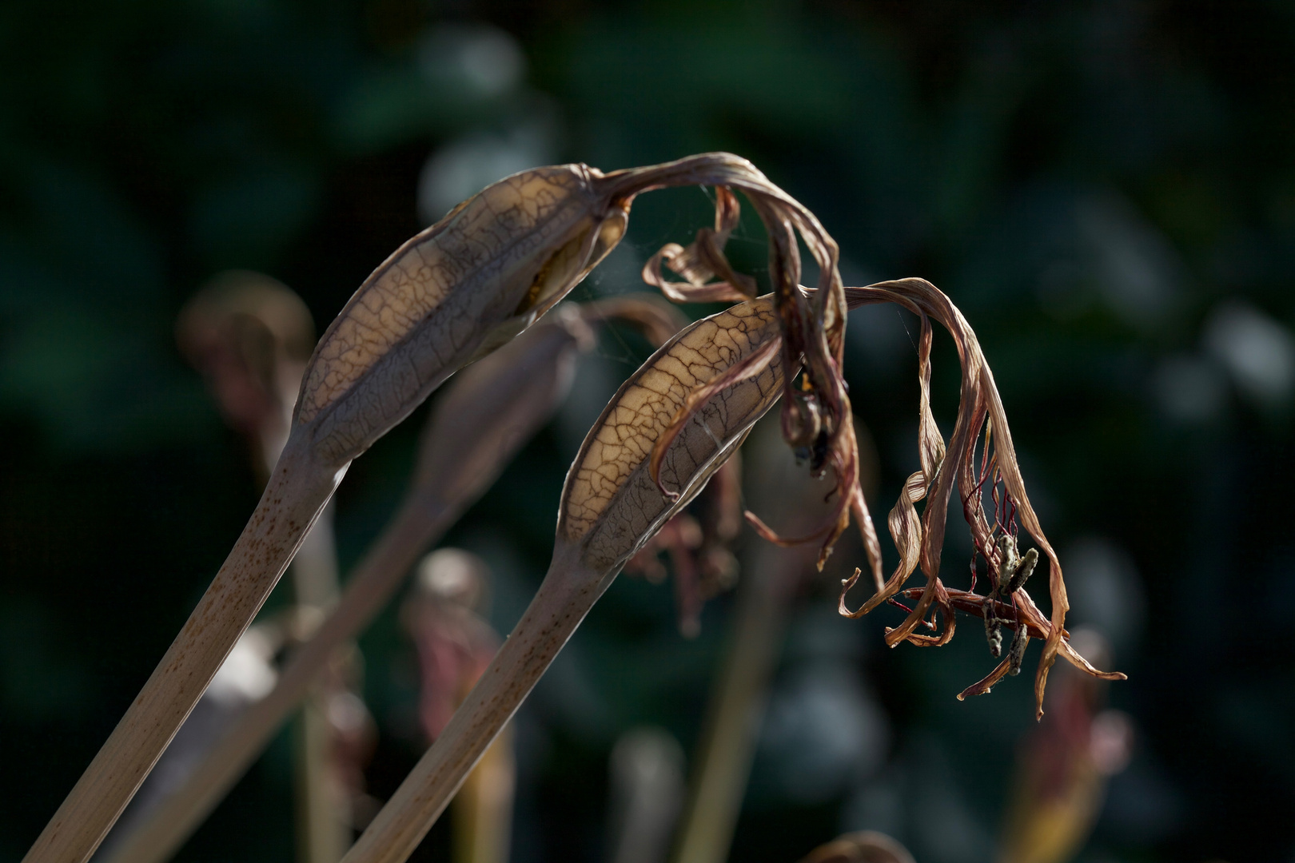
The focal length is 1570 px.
1. How far from the camera would you say the dried seed pod at [455, 299] is? Report lengths in millimetres.
159
2. Distance of the dry papery husk at [938, 492] from the lens? Report lengths in millimetres.
157
3. Is point [701, 430] less than 200 mm from the camera? Yes or no?
yes
4. Depth of point [466, 342] from the viewer? Report lengths in millimetres.
160
5. Give me the depth of point [183, 675]. Report lengths in millimetres.
156
